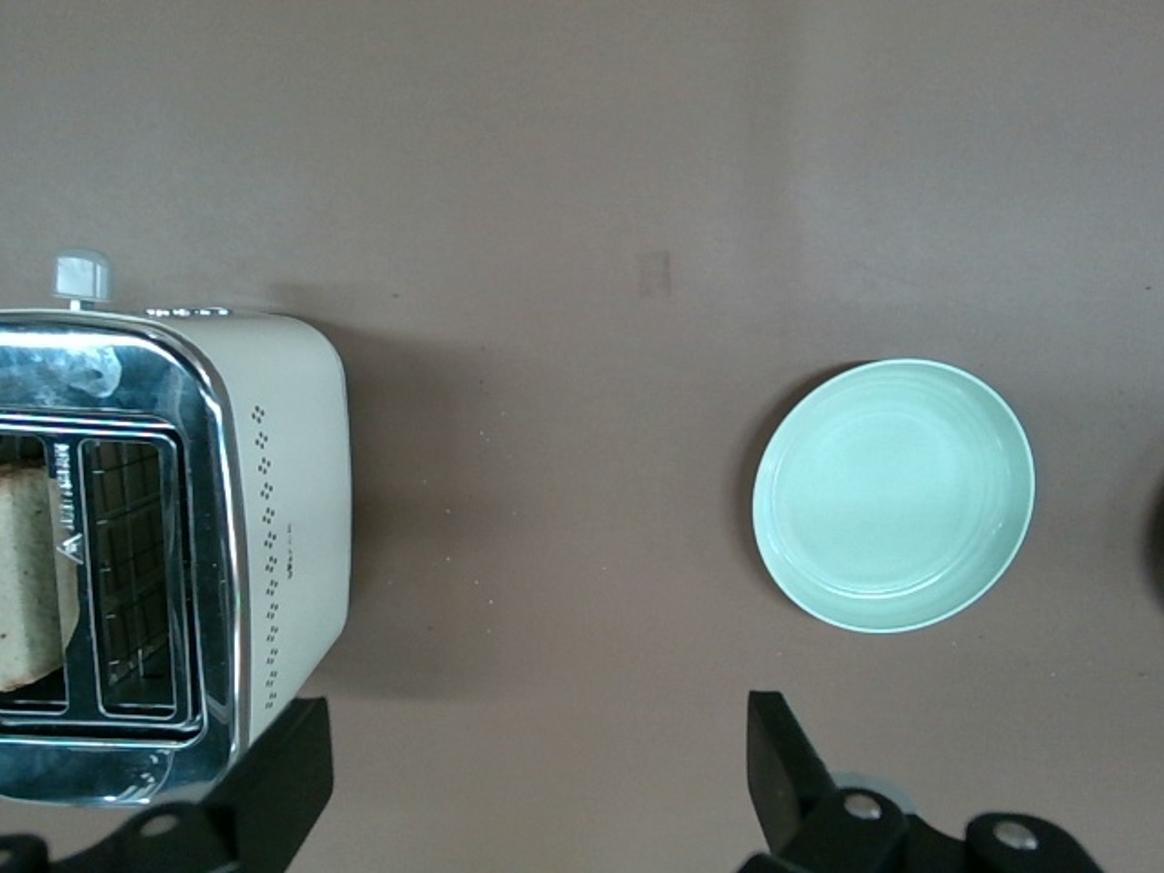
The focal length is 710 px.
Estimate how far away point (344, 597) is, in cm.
49.4
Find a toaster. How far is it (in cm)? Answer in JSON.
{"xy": [175, 459], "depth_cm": 32.0}
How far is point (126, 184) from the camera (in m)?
0.469
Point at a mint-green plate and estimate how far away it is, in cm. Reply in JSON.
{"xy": [895, 495], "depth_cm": 50.8}
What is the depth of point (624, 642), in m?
0.535
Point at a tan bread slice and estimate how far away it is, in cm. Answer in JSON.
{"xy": [30, 590], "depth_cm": 33.1}
